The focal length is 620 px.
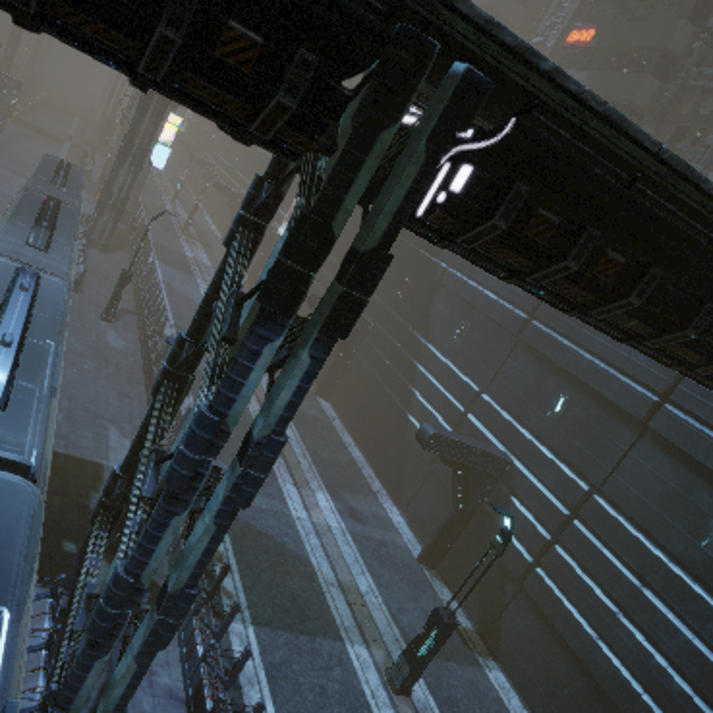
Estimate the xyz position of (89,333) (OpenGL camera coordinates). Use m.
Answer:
(-11.21, 0.98, -24.52)

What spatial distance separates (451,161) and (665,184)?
9.42 feet

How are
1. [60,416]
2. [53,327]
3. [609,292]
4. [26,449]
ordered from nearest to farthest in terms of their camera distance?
[609,292], [26,449], [53,327], [60,416]

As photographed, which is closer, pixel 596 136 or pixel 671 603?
pixel 596 136

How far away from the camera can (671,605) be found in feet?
53.9

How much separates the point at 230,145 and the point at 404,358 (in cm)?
5135

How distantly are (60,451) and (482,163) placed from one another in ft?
46.4

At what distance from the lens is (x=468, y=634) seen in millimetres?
20271

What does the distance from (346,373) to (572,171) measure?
25.0m

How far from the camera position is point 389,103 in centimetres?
734

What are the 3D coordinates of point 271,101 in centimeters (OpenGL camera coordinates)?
(-93, 270, -645)

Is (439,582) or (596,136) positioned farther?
(439,582)

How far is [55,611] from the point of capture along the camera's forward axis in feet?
35.8

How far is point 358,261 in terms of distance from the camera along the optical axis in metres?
8.07

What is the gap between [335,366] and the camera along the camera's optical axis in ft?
106

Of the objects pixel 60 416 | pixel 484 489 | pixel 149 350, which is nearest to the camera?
pixel 60 416

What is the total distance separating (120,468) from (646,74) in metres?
36.6

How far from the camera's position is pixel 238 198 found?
56049 millimetres

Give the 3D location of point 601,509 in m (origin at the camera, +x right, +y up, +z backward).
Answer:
(6.71, -4.28, -18.68)

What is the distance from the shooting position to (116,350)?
24.5 meters

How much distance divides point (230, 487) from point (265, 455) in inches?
29.0

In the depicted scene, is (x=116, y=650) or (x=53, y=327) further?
(x=53, y=327)

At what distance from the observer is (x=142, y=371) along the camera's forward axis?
23989mm
